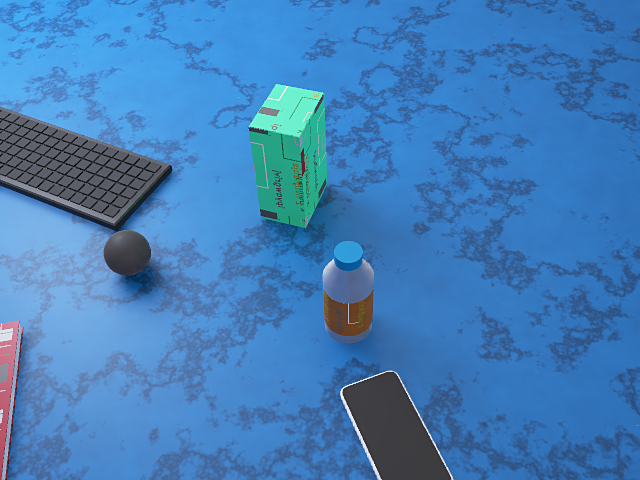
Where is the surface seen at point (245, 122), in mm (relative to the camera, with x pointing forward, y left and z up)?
(1062, 115, 181)

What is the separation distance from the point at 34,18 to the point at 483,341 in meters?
1.019

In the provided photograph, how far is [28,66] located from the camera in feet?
3.873

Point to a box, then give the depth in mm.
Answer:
(290, 154), 820 mm

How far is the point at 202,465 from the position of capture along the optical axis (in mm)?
700

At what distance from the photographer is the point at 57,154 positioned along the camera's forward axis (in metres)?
1.001

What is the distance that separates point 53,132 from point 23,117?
0.222 ft

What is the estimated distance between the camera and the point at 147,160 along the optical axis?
3.233 feet

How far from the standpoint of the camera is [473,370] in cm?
76.3

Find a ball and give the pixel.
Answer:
(127, 252)

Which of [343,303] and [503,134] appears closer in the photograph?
[343,303]

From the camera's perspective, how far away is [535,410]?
2.392ft

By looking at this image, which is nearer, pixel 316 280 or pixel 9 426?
pixel 9 426

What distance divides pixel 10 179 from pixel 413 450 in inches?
26.29

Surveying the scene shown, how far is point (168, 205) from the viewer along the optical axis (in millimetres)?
948

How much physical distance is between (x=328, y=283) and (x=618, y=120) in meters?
0.582

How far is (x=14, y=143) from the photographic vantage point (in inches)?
40.19

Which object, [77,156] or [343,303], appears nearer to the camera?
[343,303]

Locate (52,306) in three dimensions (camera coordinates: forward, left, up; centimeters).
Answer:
(84.0, 32.5, -8.1)
